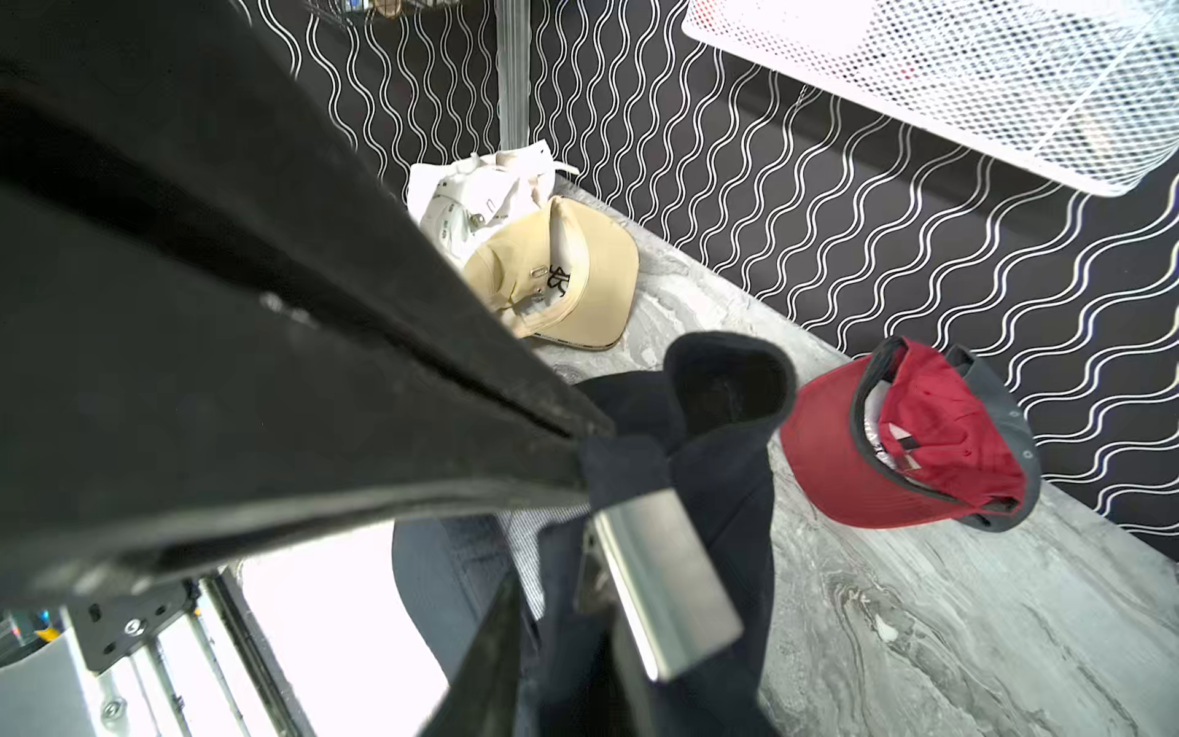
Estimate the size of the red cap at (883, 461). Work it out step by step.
True span ≈ 21.9 cm
Edge pixels: (812, 501), (985, 407)
Span in pixels = √((985 - 812)² + (501 - 407)²) = 197 px
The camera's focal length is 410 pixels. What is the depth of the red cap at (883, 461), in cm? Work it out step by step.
Depth = focal length · true span / span in pixels = 410 · 21.9 / 197 = 45.6 cm
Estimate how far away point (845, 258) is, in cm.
56.8
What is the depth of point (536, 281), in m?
0.576
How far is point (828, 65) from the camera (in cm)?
39.0
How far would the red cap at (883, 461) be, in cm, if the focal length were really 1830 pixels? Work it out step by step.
Depth = focal length · true span / span in pixels = 1830 · 21.9 / 197 = 203.4 cm
